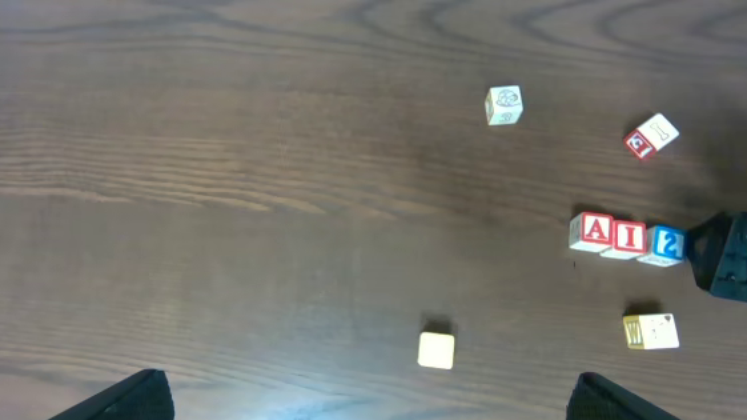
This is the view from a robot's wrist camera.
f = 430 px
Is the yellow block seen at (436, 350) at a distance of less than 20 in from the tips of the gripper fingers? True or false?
true
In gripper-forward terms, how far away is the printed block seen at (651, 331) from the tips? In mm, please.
239
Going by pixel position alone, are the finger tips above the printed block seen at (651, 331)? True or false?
false
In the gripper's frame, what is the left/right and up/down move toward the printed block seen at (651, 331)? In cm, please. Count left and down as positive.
-25.7, 17.0
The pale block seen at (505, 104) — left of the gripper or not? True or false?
false
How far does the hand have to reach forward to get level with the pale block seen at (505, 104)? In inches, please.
15.3
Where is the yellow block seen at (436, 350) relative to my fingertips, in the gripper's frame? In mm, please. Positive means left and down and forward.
-64, 190, 239
